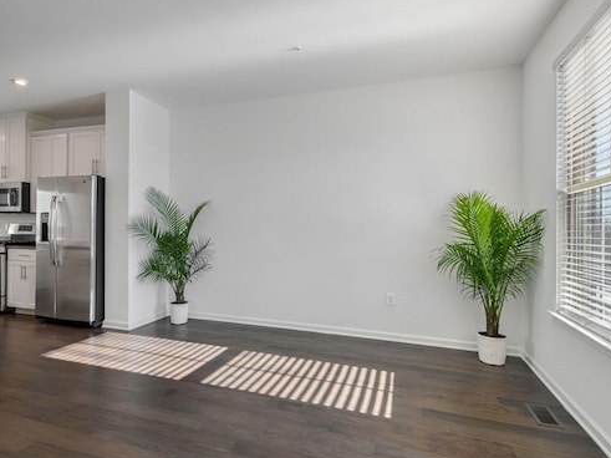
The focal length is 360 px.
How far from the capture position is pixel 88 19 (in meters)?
2.62

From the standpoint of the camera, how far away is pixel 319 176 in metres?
4.16

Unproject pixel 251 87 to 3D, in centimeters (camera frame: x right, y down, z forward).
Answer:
(-62, -158, 404)

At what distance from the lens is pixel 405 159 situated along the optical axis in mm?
3896

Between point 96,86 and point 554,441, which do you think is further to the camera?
point 96,86

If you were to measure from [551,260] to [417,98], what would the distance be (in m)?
2.01

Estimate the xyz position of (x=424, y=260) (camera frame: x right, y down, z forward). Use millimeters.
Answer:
(1223, 336, 3827)

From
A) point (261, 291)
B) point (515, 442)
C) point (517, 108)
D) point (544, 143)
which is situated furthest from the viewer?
point (261, 291)

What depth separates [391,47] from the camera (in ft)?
10.6

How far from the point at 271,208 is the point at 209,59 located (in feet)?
5.68

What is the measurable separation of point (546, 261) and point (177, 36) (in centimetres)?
348

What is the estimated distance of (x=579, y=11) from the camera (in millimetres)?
2463

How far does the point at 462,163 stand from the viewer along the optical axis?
3740 millimetres

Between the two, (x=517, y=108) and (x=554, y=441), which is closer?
(x=554, y=441)

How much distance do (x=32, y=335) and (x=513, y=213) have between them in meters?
5.17

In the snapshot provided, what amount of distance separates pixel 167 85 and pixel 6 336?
327 centimetres

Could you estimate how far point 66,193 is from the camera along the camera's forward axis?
4095 millimetres

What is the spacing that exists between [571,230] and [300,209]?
2.49 metres

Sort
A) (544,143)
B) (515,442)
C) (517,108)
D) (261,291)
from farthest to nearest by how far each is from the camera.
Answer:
(261,291)
(517,108)
(544,143)
(515,442)

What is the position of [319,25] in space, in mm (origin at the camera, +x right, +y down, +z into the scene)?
(93, -1570, 2840)

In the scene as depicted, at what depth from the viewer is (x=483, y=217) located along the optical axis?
319 cm

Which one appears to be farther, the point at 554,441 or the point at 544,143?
the point at 544,143

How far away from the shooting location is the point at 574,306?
2.55m
